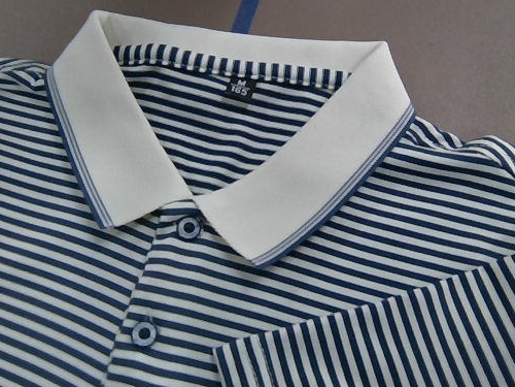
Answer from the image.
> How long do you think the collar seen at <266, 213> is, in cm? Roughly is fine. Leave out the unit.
16
